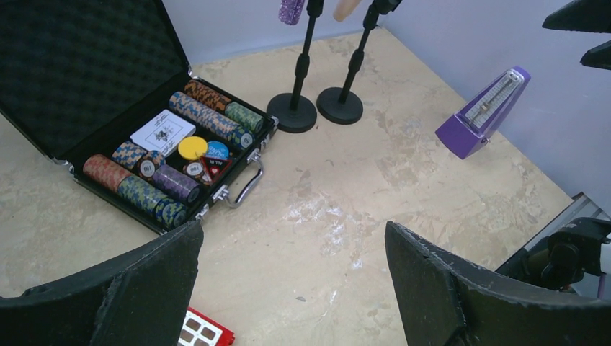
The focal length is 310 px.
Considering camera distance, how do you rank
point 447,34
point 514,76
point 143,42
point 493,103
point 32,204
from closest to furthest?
point 32,204, point 143,42, point 514,76, point 493,103, point 447,34

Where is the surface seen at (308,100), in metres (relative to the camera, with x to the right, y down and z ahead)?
(-0.004, -0.169, 0.696)

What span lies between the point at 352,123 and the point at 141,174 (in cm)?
43.7

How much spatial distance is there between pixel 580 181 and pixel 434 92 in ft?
1.305

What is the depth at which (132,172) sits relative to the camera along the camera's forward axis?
50.2 cm

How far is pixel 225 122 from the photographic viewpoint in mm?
569

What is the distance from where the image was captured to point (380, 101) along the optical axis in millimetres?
769

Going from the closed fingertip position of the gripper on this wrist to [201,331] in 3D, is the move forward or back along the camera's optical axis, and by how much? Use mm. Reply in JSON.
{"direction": "forward", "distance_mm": 236}

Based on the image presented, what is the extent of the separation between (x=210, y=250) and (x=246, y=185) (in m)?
0.130

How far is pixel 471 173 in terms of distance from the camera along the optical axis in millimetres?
693

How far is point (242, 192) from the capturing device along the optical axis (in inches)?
21.10

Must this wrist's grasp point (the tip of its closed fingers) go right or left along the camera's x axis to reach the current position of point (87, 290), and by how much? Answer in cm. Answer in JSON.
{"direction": "left", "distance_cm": 4.3}

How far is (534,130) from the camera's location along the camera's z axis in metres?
0.755

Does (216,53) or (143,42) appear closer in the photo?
(143,42)

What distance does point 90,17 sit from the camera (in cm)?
46.0

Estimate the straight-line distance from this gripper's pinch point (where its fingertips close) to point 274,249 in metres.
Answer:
0.370

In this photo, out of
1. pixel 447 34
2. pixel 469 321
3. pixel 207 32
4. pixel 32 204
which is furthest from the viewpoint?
pixel 447 34

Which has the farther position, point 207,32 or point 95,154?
point 207,32

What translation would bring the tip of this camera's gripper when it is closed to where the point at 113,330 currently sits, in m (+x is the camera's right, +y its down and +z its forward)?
(-0.043, 0.015, -0.070)

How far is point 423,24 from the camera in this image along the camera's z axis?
2.968 feet

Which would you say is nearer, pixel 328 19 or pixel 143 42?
pixel 143 42

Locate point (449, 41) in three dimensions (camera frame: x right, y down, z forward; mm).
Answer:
(389, -374, 856)

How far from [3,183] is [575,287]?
99.5cm

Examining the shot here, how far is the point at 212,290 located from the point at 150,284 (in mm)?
387

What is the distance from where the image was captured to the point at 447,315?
0.270 feet

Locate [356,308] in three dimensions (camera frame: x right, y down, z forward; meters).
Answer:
(0.071, 0.205, 0.477)

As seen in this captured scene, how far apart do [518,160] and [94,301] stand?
882mm
